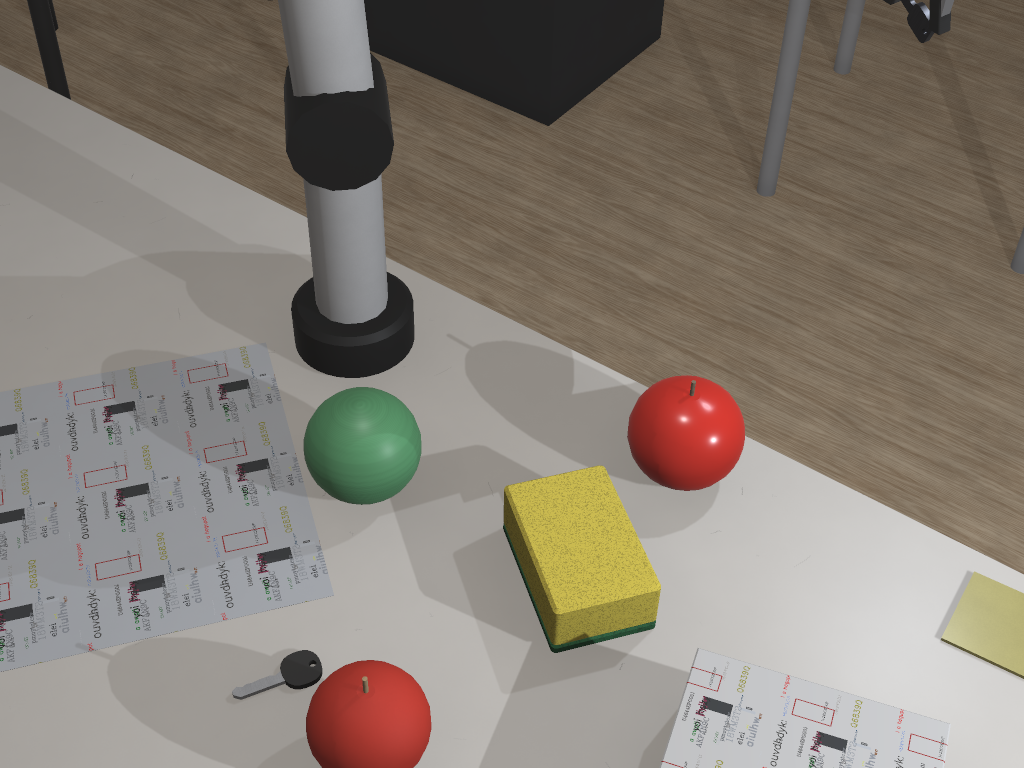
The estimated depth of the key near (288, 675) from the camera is 73 cm.
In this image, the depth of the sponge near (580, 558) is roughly 75 cm.
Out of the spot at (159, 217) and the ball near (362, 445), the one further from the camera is the spot at (159, 217).
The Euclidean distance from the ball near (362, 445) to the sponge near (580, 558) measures 13 cm.
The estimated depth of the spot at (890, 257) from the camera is 202 cm.
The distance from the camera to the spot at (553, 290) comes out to 196 cm.
